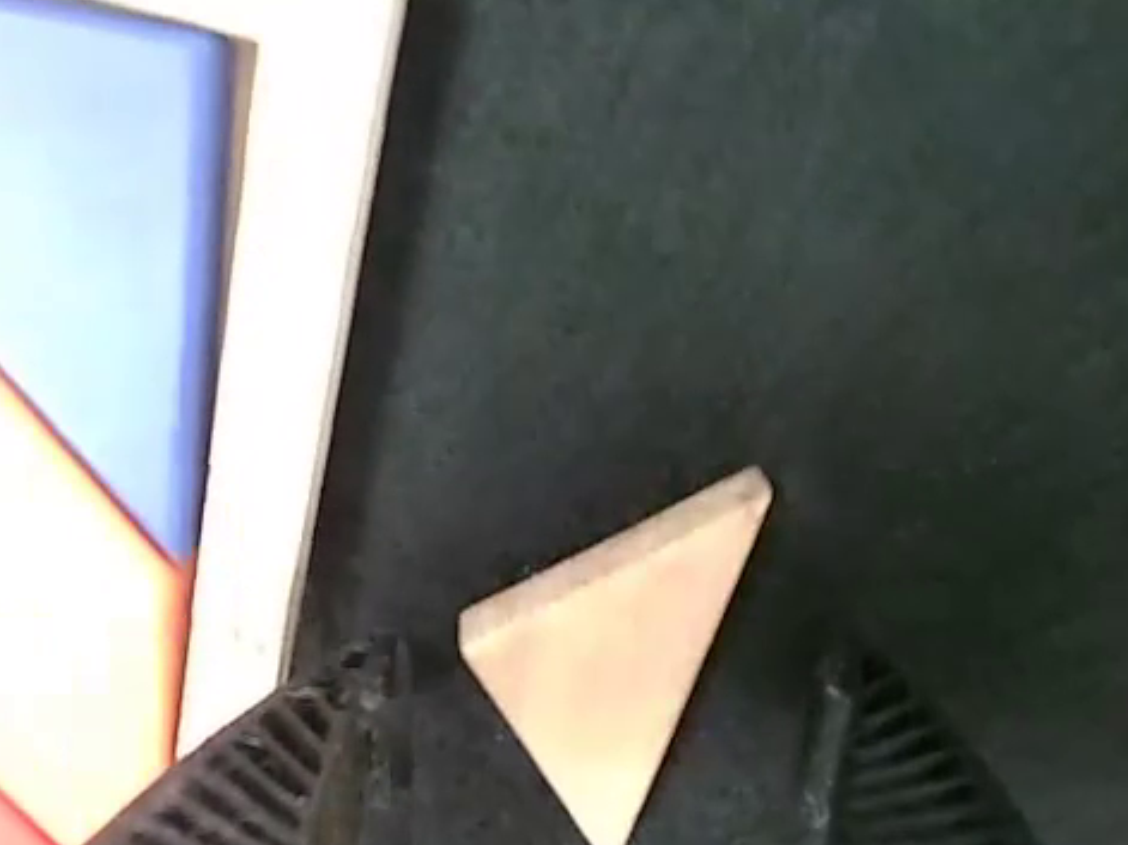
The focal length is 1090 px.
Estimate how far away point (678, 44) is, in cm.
9.2
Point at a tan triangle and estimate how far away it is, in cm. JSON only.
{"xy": [626, 649], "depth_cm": 11.5}
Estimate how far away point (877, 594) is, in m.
0.114
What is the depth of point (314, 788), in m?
0.100
